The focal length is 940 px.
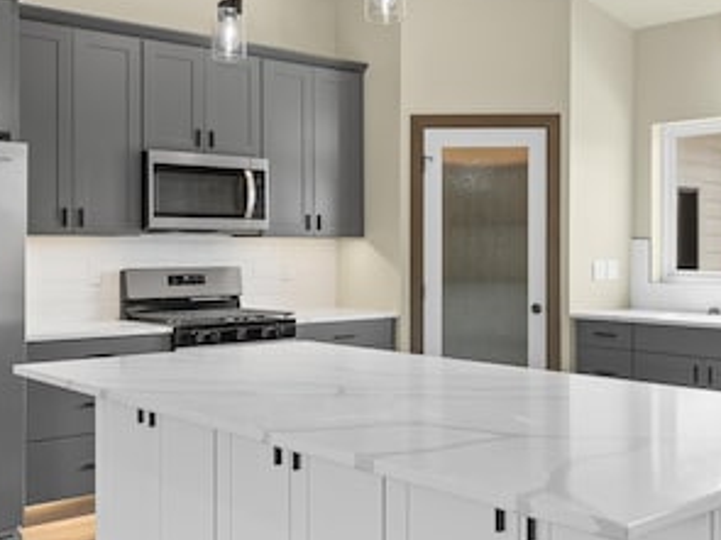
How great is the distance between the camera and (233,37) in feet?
10.1

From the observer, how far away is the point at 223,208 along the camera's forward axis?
17.2 feet

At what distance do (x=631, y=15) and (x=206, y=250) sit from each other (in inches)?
116

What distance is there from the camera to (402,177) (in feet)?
18.5

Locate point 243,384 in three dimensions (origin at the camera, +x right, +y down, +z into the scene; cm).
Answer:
(-32, 32, 264)

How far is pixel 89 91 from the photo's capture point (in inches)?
187

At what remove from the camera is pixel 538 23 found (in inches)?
216

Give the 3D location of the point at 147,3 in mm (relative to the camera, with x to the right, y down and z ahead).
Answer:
(-1185, -1491, 5285)

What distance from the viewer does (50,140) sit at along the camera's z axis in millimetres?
4638

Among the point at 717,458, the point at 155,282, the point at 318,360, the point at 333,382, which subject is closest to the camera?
the point at 717,458

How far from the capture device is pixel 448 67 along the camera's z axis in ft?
18.5

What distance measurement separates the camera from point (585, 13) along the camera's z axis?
5550mm

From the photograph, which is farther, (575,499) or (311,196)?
(311,196)

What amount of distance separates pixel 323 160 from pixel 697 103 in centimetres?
230

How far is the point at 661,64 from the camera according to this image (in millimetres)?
5817

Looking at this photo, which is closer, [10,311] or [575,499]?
[575,499]

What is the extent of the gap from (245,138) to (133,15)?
0.90 meters

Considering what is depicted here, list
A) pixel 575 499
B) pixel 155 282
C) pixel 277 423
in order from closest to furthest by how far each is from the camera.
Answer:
pixel 575 499 → pixel 277 423 → pixel 155 282

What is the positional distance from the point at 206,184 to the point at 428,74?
1.50m

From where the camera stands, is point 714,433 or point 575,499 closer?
point 575,499

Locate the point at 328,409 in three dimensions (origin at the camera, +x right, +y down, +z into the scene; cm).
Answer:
(-7, 33, 227)

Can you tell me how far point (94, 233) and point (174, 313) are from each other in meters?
0.60

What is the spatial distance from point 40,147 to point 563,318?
302 centimetres
